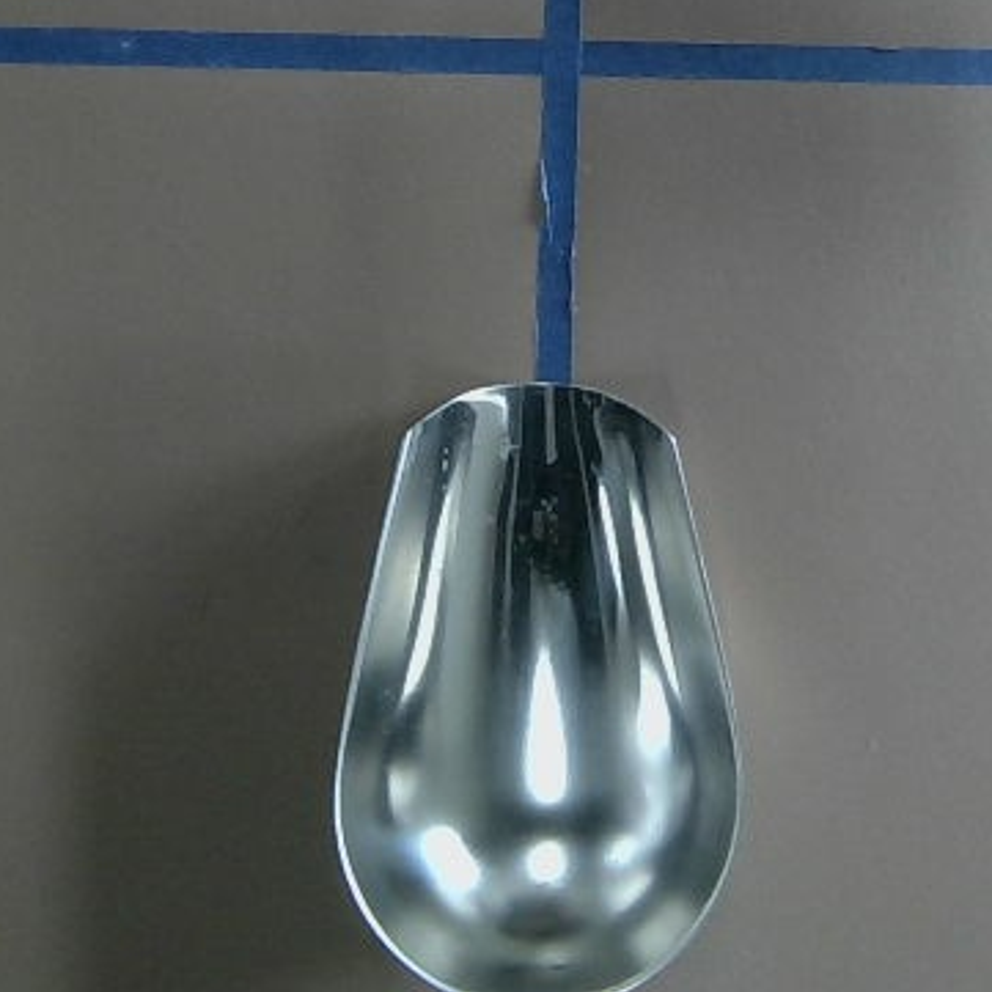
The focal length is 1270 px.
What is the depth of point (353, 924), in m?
0.341
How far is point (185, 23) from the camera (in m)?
0.345
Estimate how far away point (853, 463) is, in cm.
34.5
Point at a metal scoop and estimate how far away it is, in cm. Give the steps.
Pixel: (537, 746)
Edge pixels: (350, 689), (726, 689)
Size in pixels = 726 − 350 = 376 px
Physical size ≈ 9.3 cm
Depth = focal length × physical size ÷ size in pixels = 1270 × 9.3 ÷ 376 = 31.4 cm
